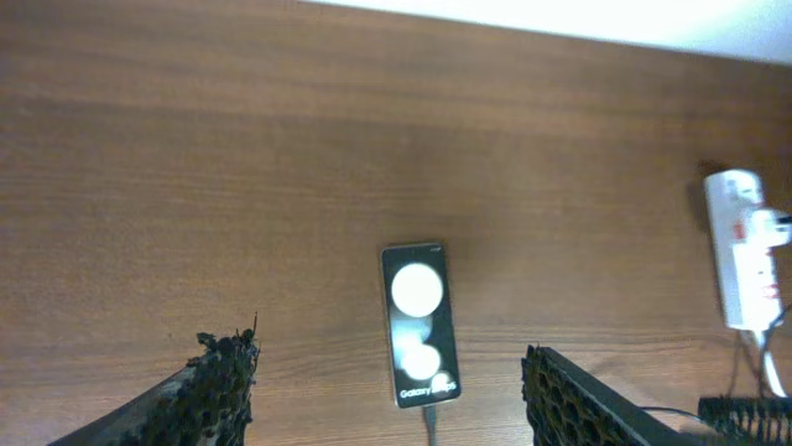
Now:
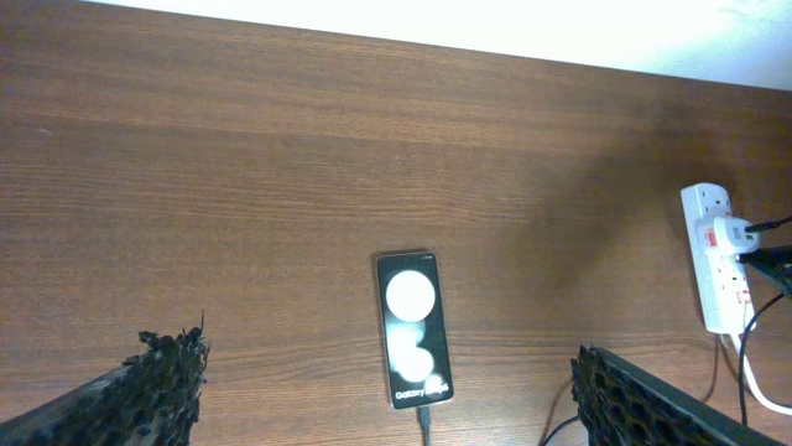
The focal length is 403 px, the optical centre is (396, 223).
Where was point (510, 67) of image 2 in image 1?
[526, 43]
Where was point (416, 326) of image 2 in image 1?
[422, 322]
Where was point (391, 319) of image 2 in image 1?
[397, 314]
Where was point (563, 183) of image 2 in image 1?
[581, 170]
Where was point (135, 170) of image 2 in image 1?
[123, 154]
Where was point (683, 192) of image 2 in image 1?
[709, 180]
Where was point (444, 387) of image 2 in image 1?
[451, 385]
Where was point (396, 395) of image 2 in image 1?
[401, 394]
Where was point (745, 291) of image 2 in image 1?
[772, 286]
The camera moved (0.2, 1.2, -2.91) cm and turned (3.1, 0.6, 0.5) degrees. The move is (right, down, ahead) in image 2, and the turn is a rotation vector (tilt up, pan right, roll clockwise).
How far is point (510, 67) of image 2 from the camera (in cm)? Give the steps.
Match in image 1: (526, 43)
Lens distortion: small
Corrected for the turn = (526, 43) rotated by (-3.1, -0.6, -0.5) degrees = (517, 68)
Parallax in x = 517 - 510 = 7 px, too small to triangulate
Depth ≈ 57.4 cm
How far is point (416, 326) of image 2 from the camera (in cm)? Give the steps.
Match in image 1: (422, 322)
Lens distortion: small
Corrected for the turn = (422, 322) rotated by (-3.1, -0.6, -0.5) degrees = (419, 345)
Parallax in y = 345 - 326 = 19 px
Pixels from centre = 345 - 223 = 122 px
Depth = (focal length * move down - pixels from centre * move ahead) / parallax = (403 * 1.2 - 122 * (-2.91)) / 19 = (483.6 - (-355.02)) / 19 = 838.62 / 19 = 44.1 cm
